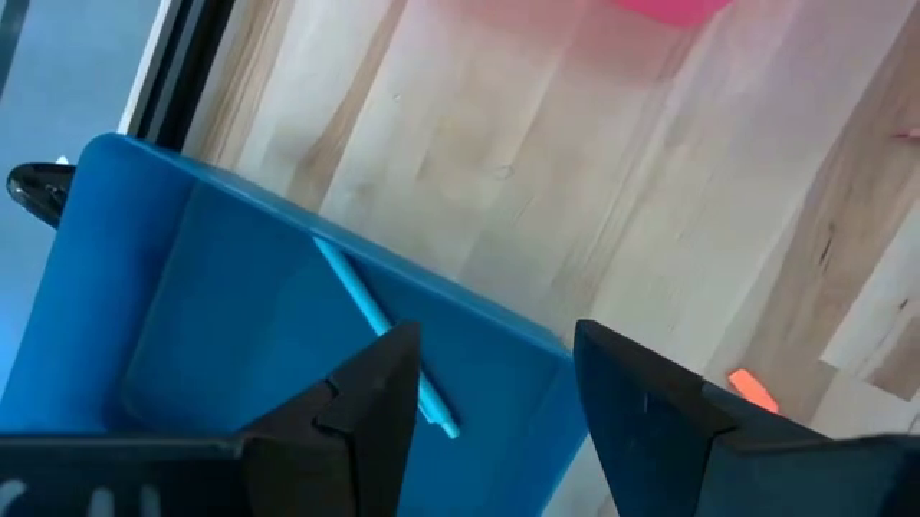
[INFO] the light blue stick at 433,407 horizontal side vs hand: Left.
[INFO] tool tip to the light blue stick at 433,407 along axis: 11 cm.
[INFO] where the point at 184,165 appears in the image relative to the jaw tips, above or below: Above.
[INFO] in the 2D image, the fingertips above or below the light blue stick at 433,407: Above.
